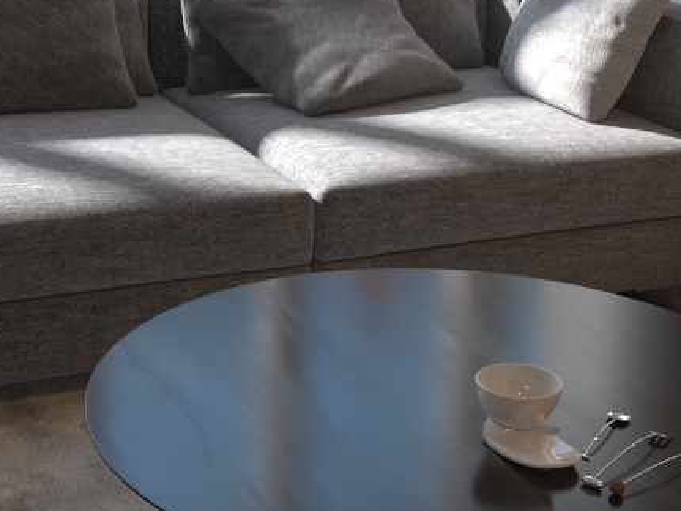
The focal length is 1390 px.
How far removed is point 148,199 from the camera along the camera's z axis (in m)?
2.52

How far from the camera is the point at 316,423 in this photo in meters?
1.53

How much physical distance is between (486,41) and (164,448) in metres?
2.56

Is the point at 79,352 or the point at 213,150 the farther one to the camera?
the point at 213,150

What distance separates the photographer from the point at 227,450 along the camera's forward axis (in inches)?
57.6

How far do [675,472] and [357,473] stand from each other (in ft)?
1.08

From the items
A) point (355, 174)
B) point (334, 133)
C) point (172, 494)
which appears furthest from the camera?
point (334, 133)

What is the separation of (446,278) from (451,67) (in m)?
1.69

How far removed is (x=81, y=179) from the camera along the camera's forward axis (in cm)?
256

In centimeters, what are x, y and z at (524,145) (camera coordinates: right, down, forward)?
(38, -23, 291)

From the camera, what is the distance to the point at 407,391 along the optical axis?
1.62m

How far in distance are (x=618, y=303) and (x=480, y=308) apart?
0.19 m

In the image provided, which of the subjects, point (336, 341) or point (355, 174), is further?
point (355, 174)

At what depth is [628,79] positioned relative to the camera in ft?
10.2

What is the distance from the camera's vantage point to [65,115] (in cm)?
297

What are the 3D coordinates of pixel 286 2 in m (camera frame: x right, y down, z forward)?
(-0.13, -0.59, 3.23)

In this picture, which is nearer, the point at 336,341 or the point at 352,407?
the point at 352,407

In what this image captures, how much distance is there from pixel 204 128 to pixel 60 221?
61cm

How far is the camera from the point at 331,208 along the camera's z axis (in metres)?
2.65

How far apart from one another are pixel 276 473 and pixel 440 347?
395 millimetres

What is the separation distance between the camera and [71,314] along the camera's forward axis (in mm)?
2476

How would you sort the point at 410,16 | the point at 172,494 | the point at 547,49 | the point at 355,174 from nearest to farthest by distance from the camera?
the point at 172,494, the point at 355,174, the point at 547,49, the point at 410,16

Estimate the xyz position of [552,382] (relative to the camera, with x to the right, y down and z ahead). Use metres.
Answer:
(0.23, 0.14, 1.52)
